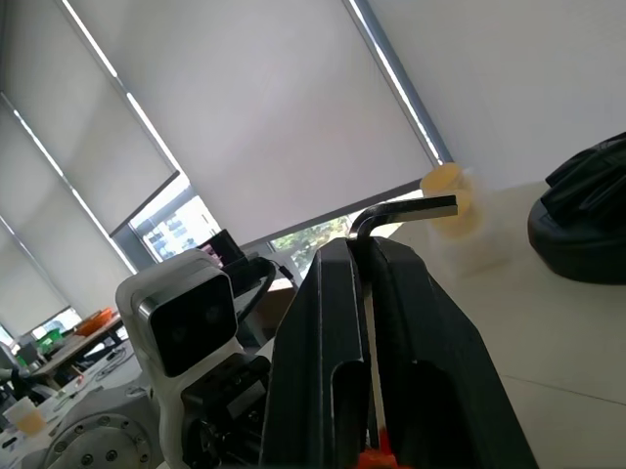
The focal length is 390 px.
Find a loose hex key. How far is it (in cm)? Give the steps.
Pixel: (403, 212)
Edges: (352, 226), (457, 200)
Apparent size = sqrt((457 - 352)^2 + (226 - 200)^2) = 108 px
Real size: about 2.8 cm
Depth = focal length * real size / apparent size = 390 * 2.8 / 108 = 10.1 cm
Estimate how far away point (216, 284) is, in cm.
18.4
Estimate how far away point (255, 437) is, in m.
0.17
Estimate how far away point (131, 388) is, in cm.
23.6
